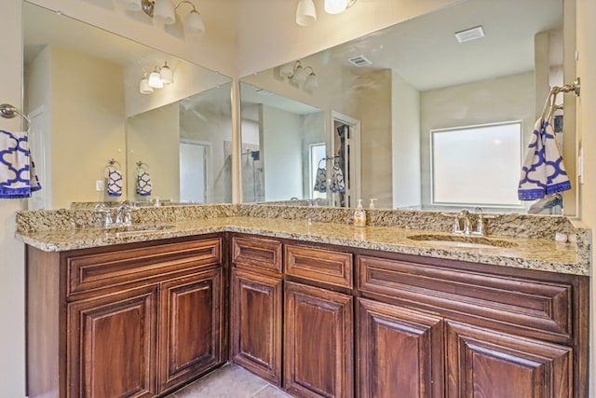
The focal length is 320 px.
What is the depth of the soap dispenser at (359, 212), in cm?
202.5
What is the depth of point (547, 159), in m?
1.35
